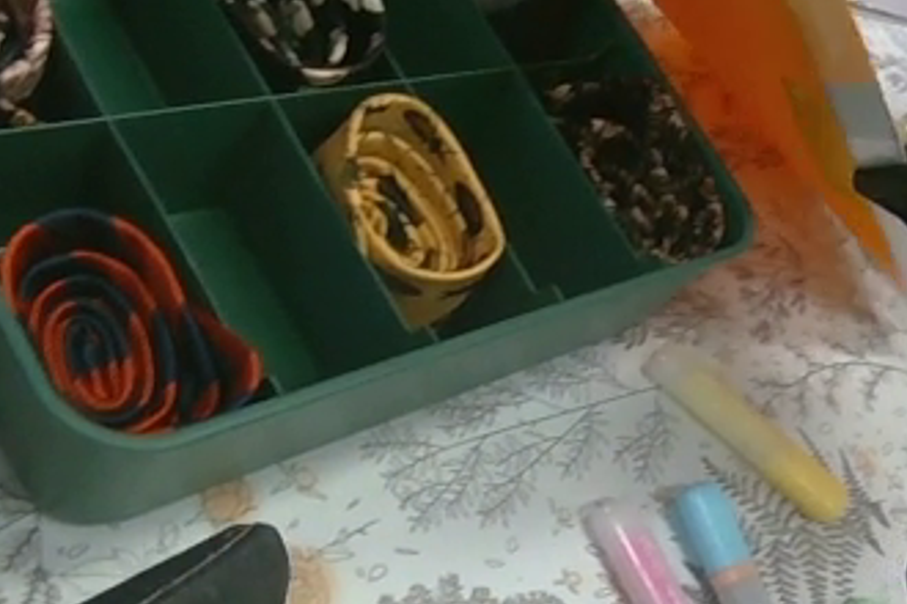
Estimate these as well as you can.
How far do I shift left or right to line up with the green compartment tray seen at (166, 130)? Use a full sentence.
=> The off-center distance of the green compartment tray seen at (166, 130) from the gripper centerline is 6 in to the left.
I want to know how far the yellow highlighter seen at (677, 372) is from the camera. Use a full sentence.
=> Relative to the camera, the yellow highlighter seen at (677, 372) sits at a depth of 20 in.
How much lateral travel brings the tool tip in line with the blue-capped marker seen at (710, 523)? Use a full sentence.
=> The arm's lateral step to align the jaws with the blue-capped marker seen at (710, 523) is 2 in to the right.
